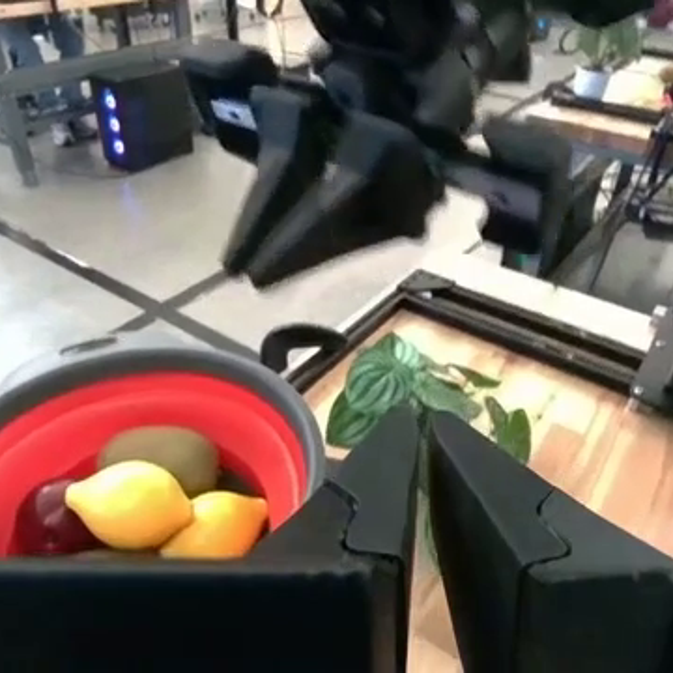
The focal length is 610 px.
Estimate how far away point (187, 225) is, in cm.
285.7
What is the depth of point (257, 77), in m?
0.274
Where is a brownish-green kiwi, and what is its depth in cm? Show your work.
Pixel: (172, 447)
Edge pixels: (112, 439), (218, 472)
Size in pixels = sqrt((218 - 112)^2 + (472 - 439)^2) = 111 px
Physical size: about 6.4 cm
Depth = focal length * physical size / size in pixels = 610 * 6.4 / 111 = 35.2 cm
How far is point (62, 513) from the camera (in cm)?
31.5
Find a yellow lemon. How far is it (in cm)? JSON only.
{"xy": [219, 535], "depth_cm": 31.6}
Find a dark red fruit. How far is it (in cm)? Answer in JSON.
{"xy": [53, 533], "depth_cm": 31.1}
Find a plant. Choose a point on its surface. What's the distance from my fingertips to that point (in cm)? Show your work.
Where the fingertips would meet: at (422, 447), depth: about 11.0 cm
Plant: at (610, 45), depth: about 168.3 cm
Forward = object depth - fingertip depth = 168.3 - 11.0 = 157.3 cm
Right of the fingertips: about 67.4 cm
Down from the fingertips: about -84.8 cm
Straight-line distance = sqrt(forward^2 + right^2 + down^2) = sqrt(157.3^2 + 67.4^2 + (-84.8)^2) = 191.0 cm
